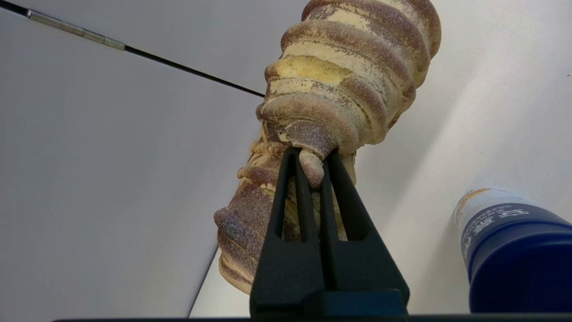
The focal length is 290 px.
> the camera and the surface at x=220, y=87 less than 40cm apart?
Yes.
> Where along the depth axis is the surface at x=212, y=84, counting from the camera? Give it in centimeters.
24cm.
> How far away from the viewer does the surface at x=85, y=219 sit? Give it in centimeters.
20cm.
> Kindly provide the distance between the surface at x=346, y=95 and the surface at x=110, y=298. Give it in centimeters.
28cm.
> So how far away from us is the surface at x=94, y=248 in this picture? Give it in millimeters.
217mm.
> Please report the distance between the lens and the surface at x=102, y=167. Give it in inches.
8in.
